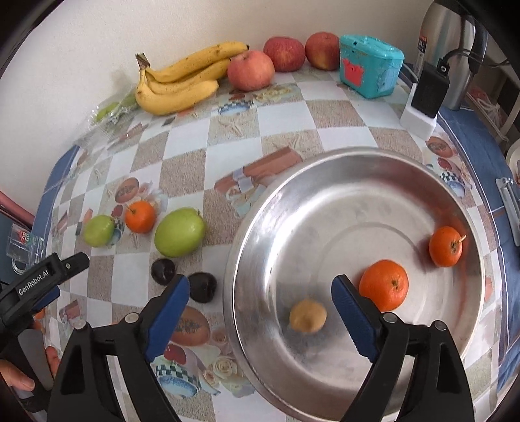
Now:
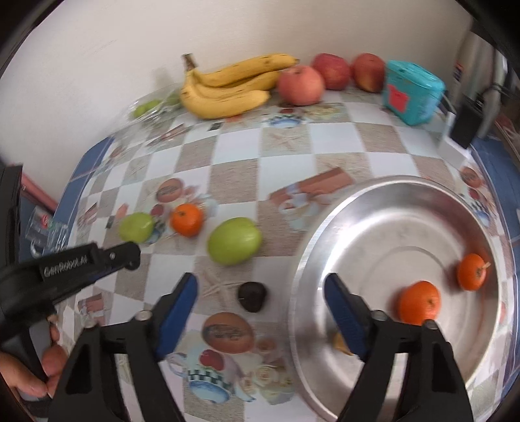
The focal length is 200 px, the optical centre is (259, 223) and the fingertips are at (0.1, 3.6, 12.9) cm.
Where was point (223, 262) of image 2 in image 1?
[171, 255]
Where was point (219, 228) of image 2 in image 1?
[164, 222]
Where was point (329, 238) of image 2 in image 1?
[273, 220]
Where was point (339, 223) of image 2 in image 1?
[282, 204]
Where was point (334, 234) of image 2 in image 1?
[279, 216]
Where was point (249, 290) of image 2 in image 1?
[199, 281]
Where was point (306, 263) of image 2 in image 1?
[244, 248]
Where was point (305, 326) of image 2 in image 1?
[252, 315]
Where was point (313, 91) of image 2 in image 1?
[262, 74]
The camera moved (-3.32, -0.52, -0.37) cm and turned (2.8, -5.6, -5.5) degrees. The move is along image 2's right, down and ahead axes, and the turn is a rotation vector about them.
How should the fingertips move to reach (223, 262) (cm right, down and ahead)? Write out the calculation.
Match in image 1: (171, 255)
Lens distortion: too large to triangulate
Estimated depth ≈ 17.2 cm
Right of the camera = (x - centre x) * depth / focal length = (223 - 259) * 17.2 / 200 = -3.1 cm
Down from the camera = (y - centre y) * depth / focal length = (262 - 223) * 17.2 / 200 = 3.4 cm
Offset = (right, down, depth) - fingertips = (-3.1, 3.4, 17.2) - (0.1, 3.6, 12.9) = (-3.2, -0.2, 4.3) cm
Between the fingers? no
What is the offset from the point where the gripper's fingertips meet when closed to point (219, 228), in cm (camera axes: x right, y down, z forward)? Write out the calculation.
Match in image 1: (164, 222)
Lens distortion: too large to triangulate
Estimated depth ≈ 17.4 cm
Right of the camera = (x - centre x) * depth / focal length = (219 - 259) * 17.4 / 200 = -3.5 cm
Down from the camera = (y - centre y) * depth / focal length = (228 - 223) * 17.4 / 200 = 0.4 cm
Offset = (right, down, depth) - fingertips = (-3.5, 0.4, 17.4) - (0.1, 3.6, 12.9) = (-3.6, -3.2, 4.5) cm
Between the fingers? no
